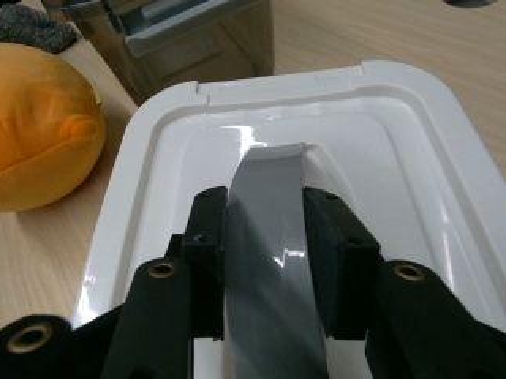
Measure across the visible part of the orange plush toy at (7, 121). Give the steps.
True size ≈ 12.5 cm
Opposite edges: (7, 43), (7, 210)
Size in pixels = 210 - 43 = 167 px
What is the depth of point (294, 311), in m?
0.079
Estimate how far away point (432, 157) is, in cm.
14.3
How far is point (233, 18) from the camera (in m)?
0.244
